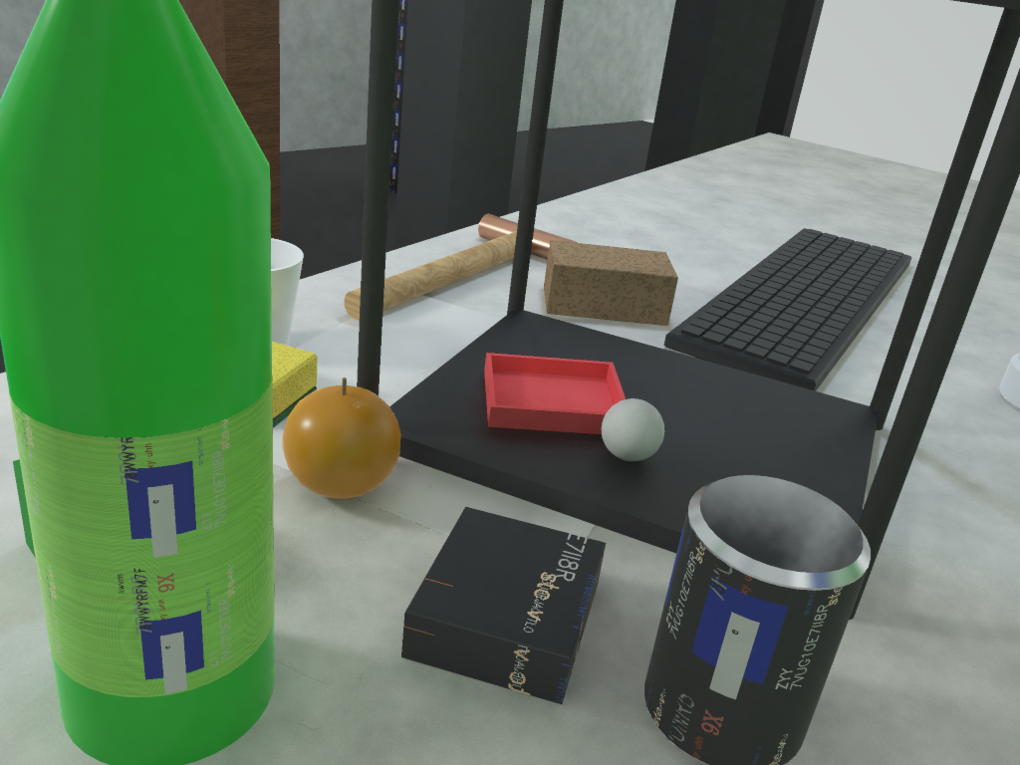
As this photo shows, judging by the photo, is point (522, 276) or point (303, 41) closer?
point (522, 276)

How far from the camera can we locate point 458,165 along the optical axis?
215.2 cm

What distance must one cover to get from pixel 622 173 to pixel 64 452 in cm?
400.4

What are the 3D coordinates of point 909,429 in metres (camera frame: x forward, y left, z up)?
(0.436, -0.192, -0.023)

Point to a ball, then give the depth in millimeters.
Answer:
(633, 429), 558 millimeters

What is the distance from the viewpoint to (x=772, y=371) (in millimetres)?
739

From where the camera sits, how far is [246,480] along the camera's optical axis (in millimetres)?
328

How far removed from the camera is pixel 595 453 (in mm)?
585

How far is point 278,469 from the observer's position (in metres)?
0.56

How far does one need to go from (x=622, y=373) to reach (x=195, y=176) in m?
0.47

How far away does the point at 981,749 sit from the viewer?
0.42 meters

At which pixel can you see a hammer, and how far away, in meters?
(456, 264), 0.844 meters

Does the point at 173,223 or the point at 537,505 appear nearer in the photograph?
the point at 173,223

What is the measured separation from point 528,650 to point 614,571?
0.11 metres

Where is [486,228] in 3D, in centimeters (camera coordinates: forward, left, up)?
(96.6, 2.5, 16.4)

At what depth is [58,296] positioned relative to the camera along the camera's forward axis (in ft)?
0.88

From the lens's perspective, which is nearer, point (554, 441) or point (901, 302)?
point (554, 441)

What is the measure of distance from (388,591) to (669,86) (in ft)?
7.08

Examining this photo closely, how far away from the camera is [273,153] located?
8.517ft
